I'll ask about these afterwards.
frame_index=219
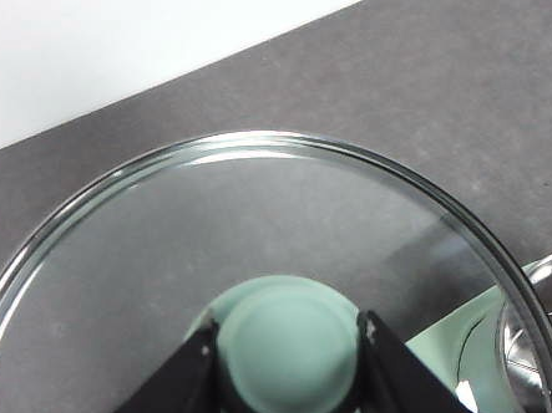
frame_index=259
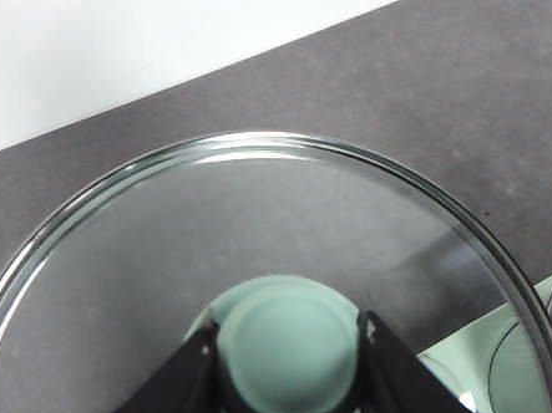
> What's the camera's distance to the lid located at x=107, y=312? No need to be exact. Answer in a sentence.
The scene depth at the lid located at x=107, y=312 is 0.45 m.
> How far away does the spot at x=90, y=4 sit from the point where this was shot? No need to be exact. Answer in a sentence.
The camera is separated from the spot at x=90, y=4 by 0.49 m.
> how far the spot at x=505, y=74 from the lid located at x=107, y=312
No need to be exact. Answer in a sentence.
Measured point to point, the spot at x=505, y=74 and the lid located at x=107, y=312 are 0.49 m apart.
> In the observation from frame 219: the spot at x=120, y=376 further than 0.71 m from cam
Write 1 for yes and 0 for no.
0
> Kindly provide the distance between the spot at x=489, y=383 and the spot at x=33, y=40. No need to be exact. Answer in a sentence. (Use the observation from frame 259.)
The actual distance between the spot at x=489, y=383 and the spot at x=33, y=40 is close to 0.45 m.
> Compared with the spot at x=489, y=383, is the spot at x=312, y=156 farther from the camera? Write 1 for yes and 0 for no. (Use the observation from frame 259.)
0
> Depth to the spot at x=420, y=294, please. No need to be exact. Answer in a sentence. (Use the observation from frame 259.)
Judging by eye, the spot at x=420, y=294 is 0.48 m from the camera.
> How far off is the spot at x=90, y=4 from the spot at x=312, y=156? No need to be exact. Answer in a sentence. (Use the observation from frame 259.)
Measured point to point, the spot at x=312, y=156 and the spot at x=90, y=4 are 0.38 m apart.
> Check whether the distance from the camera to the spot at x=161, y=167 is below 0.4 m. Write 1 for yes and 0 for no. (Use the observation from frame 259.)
1
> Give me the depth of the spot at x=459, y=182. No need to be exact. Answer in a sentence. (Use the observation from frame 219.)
Relative to the camera, the spot at x=459, y=182 sits at a depth of 0.56 m.
